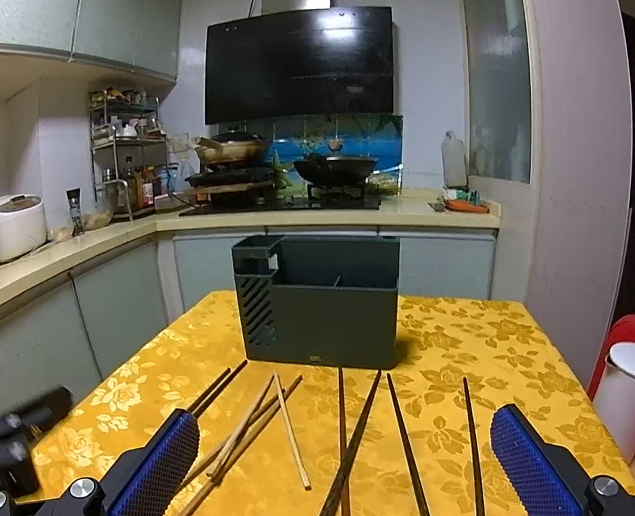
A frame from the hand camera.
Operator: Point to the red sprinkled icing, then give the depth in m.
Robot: Red sprinkled icing not found.
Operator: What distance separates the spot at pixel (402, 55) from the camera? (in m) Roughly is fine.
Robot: Approximately 1.46 m.
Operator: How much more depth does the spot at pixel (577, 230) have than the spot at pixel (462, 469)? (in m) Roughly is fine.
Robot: Approximately 0.49 m.
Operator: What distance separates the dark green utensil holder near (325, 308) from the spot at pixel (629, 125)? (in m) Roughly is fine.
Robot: Approximately 0.95 m.
